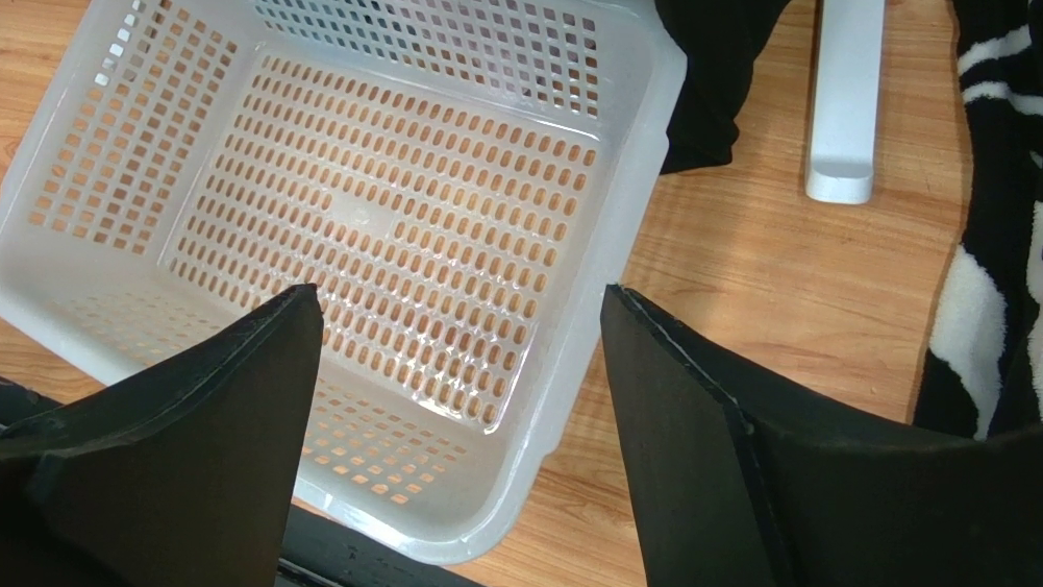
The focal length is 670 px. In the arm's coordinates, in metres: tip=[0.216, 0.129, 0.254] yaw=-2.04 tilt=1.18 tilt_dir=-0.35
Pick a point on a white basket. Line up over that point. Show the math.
White basket: pixel (332, 119)
Going straight down, the gripper lands at: (557, 352)
Error right in the picture ≈ -0.163 m
Error up in the picture ≈ 0.171 m
Picture right, in the arm's axes = (cos(yaw), sin(yaw)) = (cos(-2.04), sin(-2.04)) = (-0.452, -0.892)
Picture up, in the arm's axes = (-sin(yaw), cos(yaw)) = (0.892, -0.452)
Move = error right × picture right + error up × picture up = -0.163 × (-0.452, -0.892) + 0.171 × (0.892, -0.452) = (0.226, 0.068) m
New position = tip + move = (0.216, 0.129) + (0.226, 0.068) = (0.442, 0.197) m
Distance to move = √(0.226² + 0.068²) = 0.236 m
Lined up before the move (within 0.02 m)? 0.236 ≥ 0.02, so no
